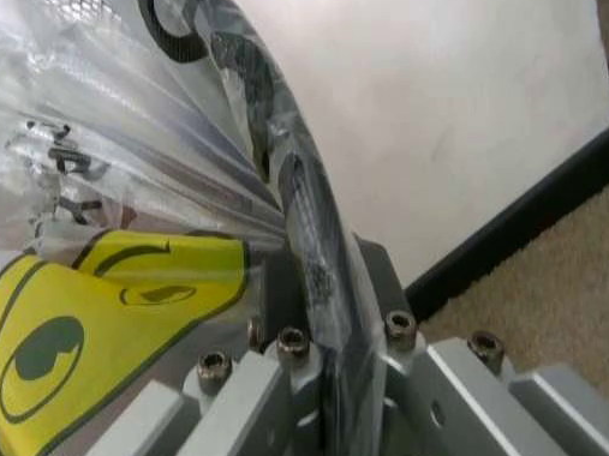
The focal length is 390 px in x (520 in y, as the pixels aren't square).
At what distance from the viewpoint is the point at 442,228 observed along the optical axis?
48.0 centimetres

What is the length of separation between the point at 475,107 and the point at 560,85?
93mm

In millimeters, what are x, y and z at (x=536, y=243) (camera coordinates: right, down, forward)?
(280, 14, 496)

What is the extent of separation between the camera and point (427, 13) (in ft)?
1.250

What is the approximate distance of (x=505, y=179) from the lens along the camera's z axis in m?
0.468

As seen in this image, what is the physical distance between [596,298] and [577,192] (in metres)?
0.105

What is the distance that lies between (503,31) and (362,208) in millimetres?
190

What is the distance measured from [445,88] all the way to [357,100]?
0.092 meters

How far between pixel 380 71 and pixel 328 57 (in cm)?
5.4

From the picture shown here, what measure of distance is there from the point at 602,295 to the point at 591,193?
0.107 metres

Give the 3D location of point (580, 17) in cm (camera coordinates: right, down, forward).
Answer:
(27.3, -15.7, 41.0)

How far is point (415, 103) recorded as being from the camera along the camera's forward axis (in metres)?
0.413

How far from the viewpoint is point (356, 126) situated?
0.411m

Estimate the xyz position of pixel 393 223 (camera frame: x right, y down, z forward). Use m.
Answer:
(0.102, -0.004, 0.464)

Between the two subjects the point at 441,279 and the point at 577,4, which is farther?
the point at 441,279

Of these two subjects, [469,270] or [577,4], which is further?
[469,270]

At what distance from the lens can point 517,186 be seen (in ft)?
1.560

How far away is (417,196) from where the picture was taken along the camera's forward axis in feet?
1.495

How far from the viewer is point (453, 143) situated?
439 mm

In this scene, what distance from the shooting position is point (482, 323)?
48.1cm
